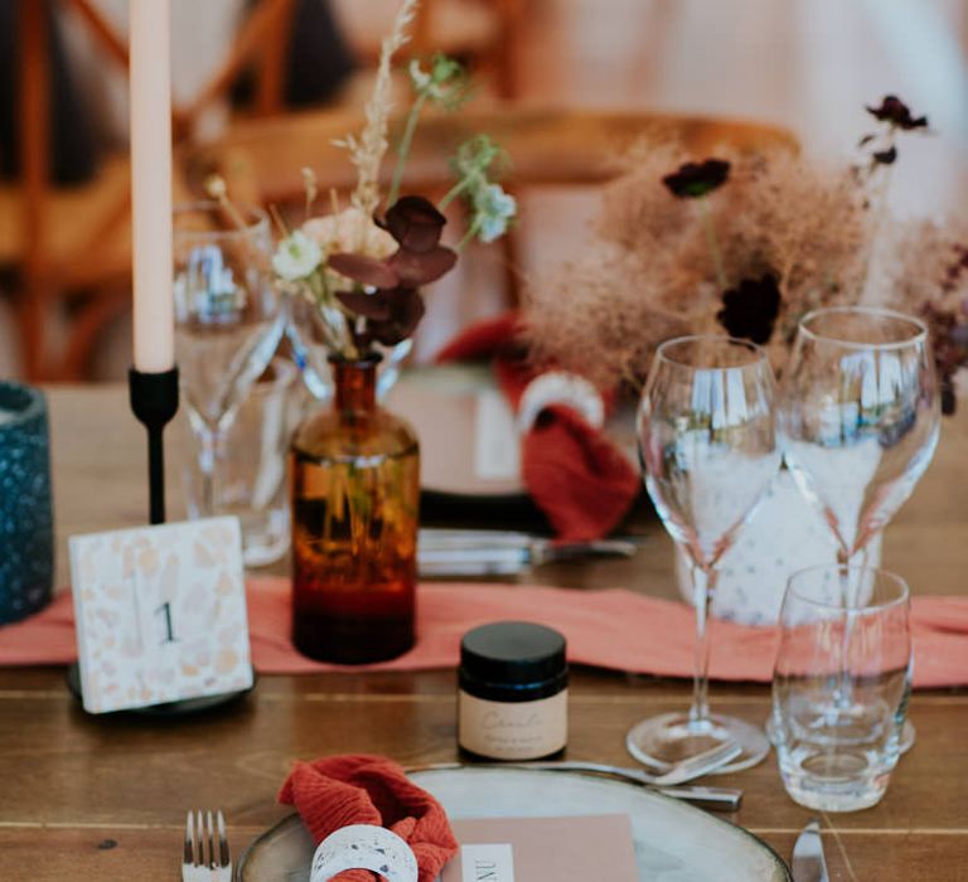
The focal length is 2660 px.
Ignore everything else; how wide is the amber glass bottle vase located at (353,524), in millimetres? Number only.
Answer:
64
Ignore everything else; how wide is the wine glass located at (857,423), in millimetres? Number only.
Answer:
78
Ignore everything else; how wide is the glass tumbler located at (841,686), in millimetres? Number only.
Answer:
64
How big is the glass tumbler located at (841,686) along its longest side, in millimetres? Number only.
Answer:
114
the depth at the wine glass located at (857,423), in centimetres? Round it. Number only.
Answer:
129
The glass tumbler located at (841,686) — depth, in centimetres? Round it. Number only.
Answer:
125
